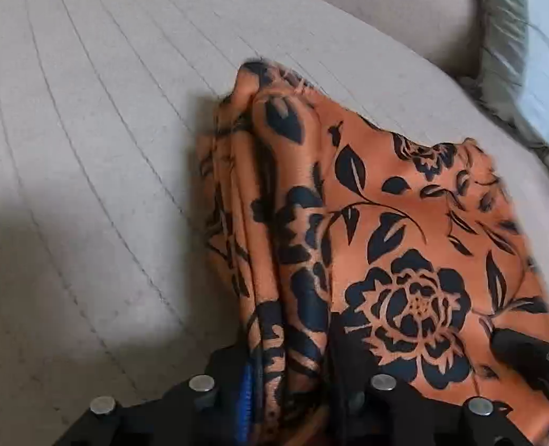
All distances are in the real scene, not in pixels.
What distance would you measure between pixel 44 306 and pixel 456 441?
12.5 cm

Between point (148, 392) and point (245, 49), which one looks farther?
point (245, 49)

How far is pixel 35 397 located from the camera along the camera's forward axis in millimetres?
69

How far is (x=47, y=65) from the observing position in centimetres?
13.2

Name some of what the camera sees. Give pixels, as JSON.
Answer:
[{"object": "orange cloth", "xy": [415, 245]}]

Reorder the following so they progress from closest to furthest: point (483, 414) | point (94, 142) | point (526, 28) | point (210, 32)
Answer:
point (483, 414)
point (94, 142)
point (210, 32)
point (526, 28)

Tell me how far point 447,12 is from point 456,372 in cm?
63.4

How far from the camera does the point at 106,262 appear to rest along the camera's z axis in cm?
10.2

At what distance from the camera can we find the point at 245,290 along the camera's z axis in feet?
0.320

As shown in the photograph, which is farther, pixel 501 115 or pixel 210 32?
pixel 501 115

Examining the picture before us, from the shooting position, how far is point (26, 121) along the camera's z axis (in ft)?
0.368

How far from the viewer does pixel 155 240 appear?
11.5cm

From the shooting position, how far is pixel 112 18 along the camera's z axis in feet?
0.570

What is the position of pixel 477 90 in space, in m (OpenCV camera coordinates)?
(0.389, -0.261, 0.501)

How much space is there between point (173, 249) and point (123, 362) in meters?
0.045

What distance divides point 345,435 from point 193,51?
0.702 feet

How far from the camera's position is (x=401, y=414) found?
0.195ft

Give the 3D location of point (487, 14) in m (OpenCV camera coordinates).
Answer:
(0.394, -0.400, 0.420)
